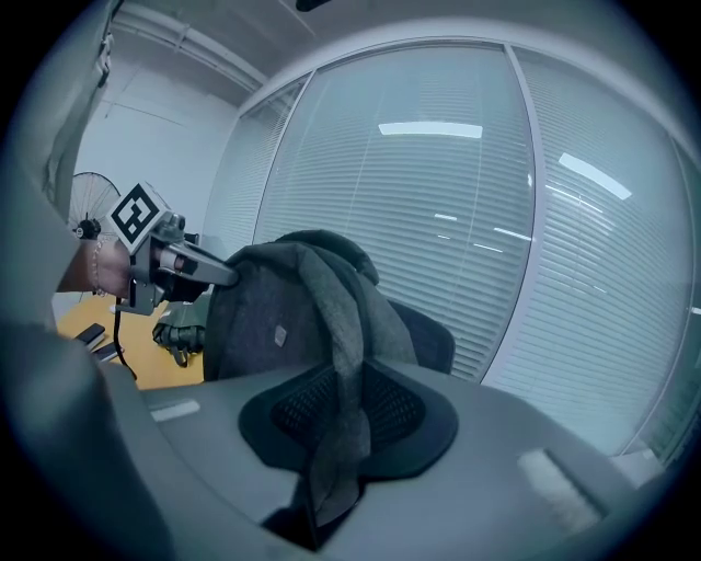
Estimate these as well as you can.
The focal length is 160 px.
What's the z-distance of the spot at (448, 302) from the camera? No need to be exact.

It's roughly 39 centimeters from the lens.

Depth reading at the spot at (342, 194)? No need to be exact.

Estimated at 55 centimeters.

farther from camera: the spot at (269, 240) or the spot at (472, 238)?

It would be the spot at (269, 240).

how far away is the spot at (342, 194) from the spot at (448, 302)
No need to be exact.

Somewhere around 48 centimeters.

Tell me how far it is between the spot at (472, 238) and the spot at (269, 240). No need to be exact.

Somewhere around 79 centimeters.

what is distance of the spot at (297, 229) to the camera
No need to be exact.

About 64 centimeters from the camera.

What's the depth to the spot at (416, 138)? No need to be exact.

The camera is 42 centimeters from the spot at (416, 138).

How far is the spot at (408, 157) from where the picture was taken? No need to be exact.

It's about 43 centimeters away.

